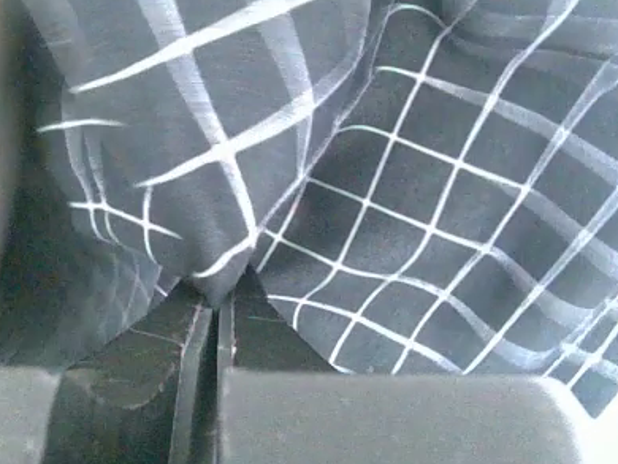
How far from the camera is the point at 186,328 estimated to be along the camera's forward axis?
0.095 m

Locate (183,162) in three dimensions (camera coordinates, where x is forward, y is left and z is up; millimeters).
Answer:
(119, 25, 14)

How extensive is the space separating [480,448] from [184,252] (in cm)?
9.5

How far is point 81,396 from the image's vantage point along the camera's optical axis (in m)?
0.039

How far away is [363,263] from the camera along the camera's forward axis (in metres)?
0.173

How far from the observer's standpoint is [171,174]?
4.69 inches

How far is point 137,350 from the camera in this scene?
8.6cm

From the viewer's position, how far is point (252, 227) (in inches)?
4.92

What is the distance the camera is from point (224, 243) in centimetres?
12.1

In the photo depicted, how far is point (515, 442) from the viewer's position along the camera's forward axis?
0.033m

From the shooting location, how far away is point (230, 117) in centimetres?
12.0

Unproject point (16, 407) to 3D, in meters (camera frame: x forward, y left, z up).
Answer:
(0.032, 0.015, -0.009)

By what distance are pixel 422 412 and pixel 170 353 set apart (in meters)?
0.057

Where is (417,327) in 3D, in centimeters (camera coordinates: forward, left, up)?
(17.6, -2.9, -2.6)

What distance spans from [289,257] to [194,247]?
0.177ft
